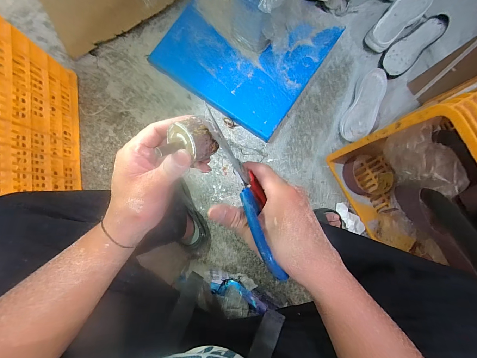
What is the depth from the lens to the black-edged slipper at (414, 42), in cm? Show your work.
Opposite edges: (386, 75), (447, 15)
Actual size parallel to the image plane ≈ 29.6 cm
Apparent size = √((447 - 386)² + (75 - 15)²) = 86 px
Focal length ≈ 230 px
Depth = focal length × actual size / apparent size = 230 × 29.6 / 86 = 79.2 cm
